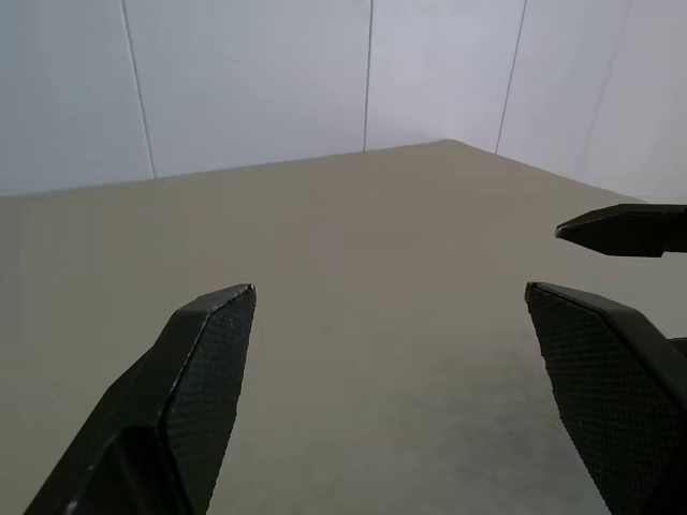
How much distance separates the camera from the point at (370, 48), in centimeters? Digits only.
73
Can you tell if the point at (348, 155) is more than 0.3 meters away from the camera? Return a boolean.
true
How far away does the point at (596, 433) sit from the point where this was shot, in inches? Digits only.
3
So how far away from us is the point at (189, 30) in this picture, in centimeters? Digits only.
58
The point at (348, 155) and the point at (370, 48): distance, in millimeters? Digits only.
185
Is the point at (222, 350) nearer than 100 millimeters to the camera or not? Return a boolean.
true
